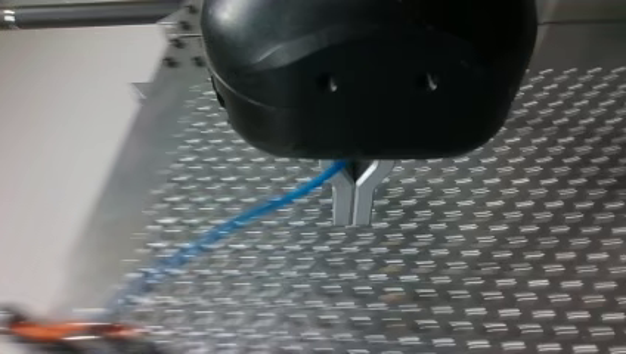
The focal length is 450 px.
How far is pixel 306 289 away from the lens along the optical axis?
0.30 metres

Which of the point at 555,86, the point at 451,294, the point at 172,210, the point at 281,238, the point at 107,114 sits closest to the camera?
the point at 451,294

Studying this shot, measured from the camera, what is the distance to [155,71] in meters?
0.45

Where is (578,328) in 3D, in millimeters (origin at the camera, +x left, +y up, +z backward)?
(-156, -84, -268)

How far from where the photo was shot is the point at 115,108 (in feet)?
1.43

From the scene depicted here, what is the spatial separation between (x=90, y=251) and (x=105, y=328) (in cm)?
6.6

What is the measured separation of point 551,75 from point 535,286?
0.20 metres

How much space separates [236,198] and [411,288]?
0.15 metres

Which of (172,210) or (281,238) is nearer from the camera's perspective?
(281,238)

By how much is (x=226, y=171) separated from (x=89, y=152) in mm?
134

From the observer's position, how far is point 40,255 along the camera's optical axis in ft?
1.11

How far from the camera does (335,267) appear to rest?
30.6cm

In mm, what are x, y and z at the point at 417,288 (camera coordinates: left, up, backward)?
(-65, -66, -292)

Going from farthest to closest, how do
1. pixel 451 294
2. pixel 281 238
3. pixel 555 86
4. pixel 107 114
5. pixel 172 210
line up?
pixel 107 114
pixel 555 86
pixel 172 210
pixel 281 238
pixel 451 294

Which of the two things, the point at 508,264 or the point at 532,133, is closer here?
the point at 508,264

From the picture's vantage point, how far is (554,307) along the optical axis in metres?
0.28

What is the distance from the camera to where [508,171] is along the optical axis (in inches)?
13.28

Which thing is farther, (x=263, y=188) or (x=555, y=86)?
(x=555, y=86)

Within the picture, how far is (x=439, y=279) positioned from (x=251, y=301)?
0.407 ft

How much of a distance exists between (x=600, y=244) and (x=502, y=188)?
71mm

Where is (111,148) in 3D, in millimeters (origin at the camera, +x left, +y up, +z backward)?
(183, 35, -402)

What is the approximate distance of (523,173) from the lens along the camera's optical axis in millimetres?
335

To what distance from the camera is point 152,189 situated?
0.36 m
